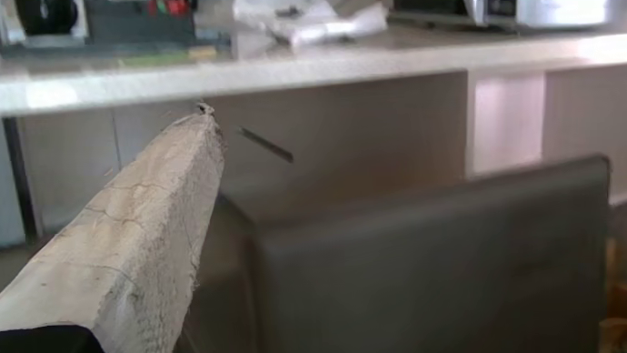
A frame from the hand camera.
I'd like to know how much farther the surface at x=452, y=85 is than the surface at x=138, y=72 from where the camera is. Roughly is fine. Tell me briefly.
Looks like 29 cm.
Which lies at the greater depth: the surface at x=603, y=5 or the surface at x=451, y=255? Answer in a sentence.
The surface at x=603, y=5 is further away.
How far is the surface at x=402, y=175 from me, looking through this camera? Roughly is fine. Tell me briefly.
130 cm or so.
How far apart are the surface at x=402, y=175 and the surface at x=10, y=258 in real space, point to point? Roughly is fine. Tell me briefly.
Estimated: 168 cm.
